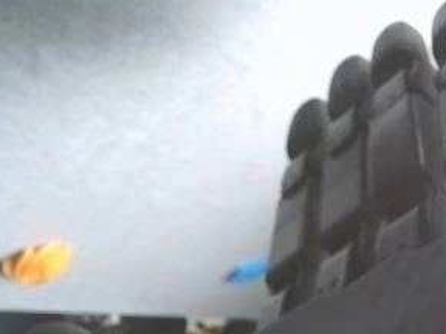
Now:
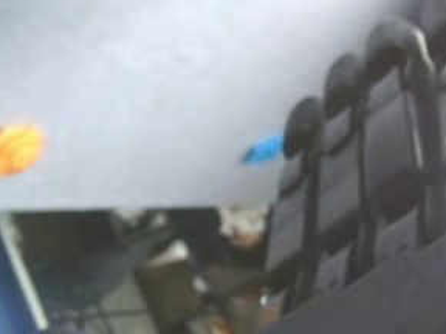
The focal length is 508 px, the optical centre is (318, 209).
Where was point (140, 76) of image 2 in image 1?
[165, 211]
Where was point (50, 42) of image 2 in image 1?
[109, 187]
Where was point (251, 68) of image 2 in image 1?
[254, 209]
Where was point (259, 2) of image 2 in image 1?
[273, 165]
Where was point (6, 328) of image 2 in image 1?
out of view
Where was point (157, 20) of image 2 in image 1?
[194, 175]
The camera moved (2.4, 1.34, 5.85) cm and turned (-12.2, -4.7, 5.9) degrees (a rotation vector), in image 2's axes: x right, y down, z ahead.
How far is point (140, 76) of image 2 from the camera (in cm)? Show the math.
In image 1: (165, 211)
Lens distortion: small
Corrected for the turn = (165, 211) rotated by (12.2, 4.7, -5.9) degrees = (203, 116)
Parallax in x = 203 − 140 = 63 px
Pixels from centre = 203 − 318 = -115 px
Depth = (focal length × move right − pixels from centre × move ahead) ÷ parallax = (508 × 2.4 − (-115) × 5.85) ÷ 63 = (1219.2 − (-672.75)) ÷ 63 = 1891.95 ÷ 63 = 30.0 cm
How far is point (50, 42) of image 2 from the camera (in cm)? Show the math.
In image 1: (109, 187)
Lens distortion: small
Corrected for the turn = (109, 187) rotated by (12.2, 4.7, -5.9) degrees = (145, 98)
Parallax in x = 145 − 50 = 95 px
Pixels from centre = 145 − 318 = -173 px
Depth = (focal length × move right − pixels from centre × move ahead) ÷ parallax = (508 × 2.4 − (-173) × 5.85) ÷ 95 = (1219.2 − (-1012.05)) ÷ 95 = 2231.25 ÷ 95 = 23.5 cm
